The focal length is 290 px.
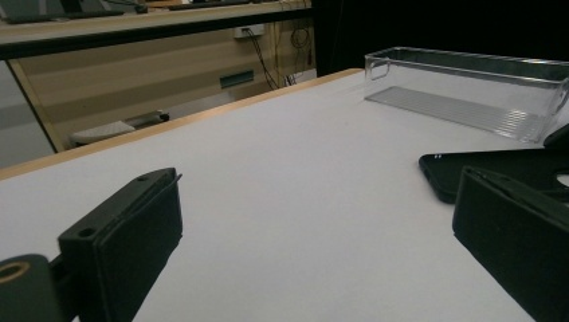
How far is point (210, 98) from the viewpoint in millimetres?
1607

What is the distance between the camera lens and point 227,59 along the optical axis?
1.559 meters

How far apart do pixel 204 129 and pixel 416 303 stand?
35.9 cm

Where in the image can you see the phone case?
[490, 167]

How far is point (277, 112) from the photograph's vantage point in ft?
1.590

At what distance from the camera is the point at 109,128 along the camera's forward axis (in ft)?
5.792

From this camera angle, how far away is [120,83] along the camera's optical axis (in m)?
1.301

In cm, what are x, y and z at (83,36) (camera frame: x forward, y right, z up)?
(89.9, -62.8, 38.7)

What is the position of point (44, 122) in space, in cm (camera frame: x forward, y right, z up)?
(118.3, -98.5, 15.8)

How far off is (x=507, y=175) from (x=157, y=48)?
1427 millimetres

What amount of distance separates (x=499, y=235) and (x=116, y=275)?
92 mm

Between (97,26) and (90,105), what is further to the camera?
(90,105)

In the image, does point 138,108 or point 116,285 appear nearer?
point 116,285

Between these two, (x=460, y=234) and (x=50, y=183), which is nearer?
(x=460, y=234)

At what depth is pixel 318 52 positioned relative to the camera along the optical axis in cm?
160.6

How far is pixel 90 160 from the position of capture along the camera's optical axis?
376mm

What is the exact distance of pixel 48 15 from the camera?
121.8 centimetres

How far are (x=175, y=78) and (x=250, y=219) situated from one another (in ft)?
4.476
